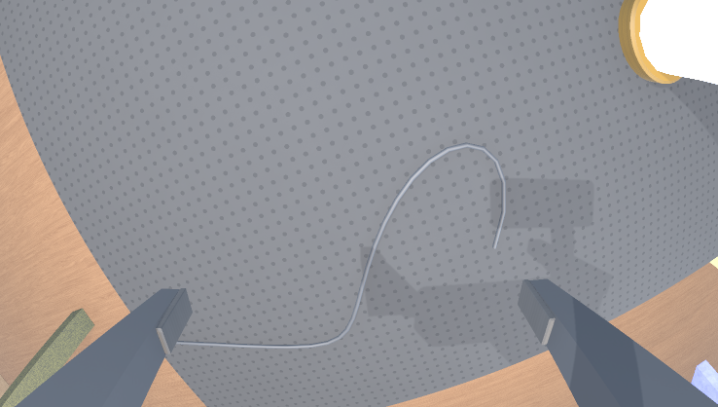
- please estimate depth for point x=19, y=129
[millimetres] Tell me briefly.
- Point x=19, y=129 sits 1092 mm from the camera.
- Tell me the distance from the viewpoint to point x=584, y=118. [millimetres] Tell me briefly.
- The camera sees point x=584, y=118 at a depth of 286 mm.
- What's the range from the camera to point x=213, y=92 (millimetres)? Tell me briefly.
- Point x=213, y=92 has a depth from the camera of 273 mm.
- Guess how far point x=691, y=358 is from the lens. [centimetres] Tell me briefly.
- Point x=691, y=358 lies at roughly 168.7 cm from the camera.
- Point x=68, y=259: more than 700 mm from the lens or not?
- yes
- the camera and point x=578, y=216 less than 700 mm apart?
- yes
